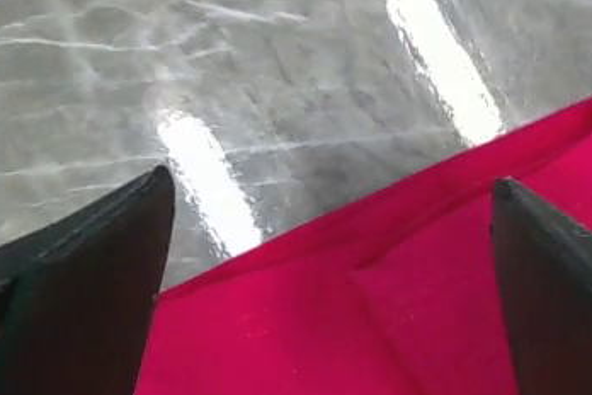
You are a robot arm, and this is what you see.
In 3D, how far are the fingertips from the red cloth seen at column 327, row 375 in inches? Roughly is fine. 4in
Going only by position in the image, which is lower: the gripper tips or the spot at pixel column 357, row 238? the spot at pixel column 357, row 238
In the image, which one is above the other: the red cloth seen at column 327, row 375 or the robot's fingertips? the robot's fingertips
